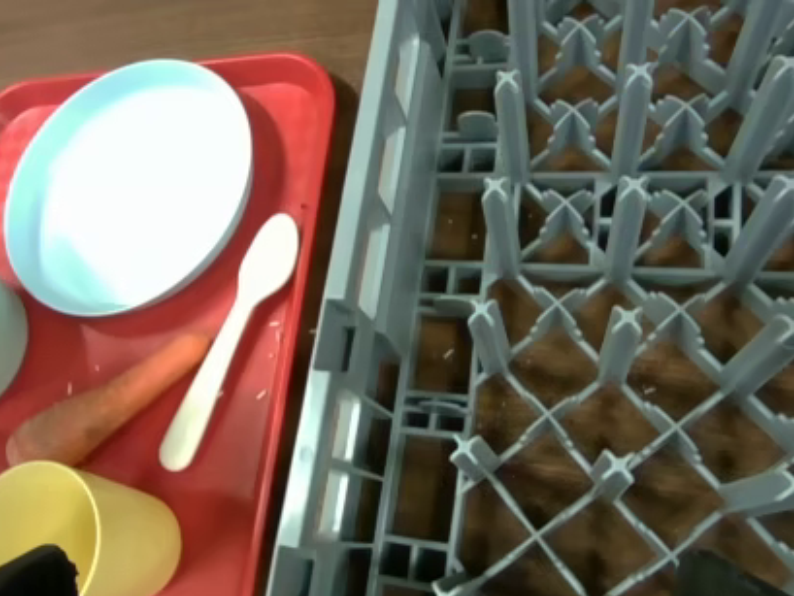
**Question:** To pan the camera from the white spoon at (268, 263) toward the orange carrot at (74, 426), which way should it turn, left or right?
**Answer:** left

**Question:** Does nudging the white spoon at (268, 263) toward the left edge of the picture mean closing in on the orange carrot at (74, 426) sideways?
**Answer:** yes

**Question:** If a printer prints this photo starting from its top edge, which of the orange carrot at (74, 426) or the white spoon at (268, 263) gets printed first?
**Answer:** the white spoon

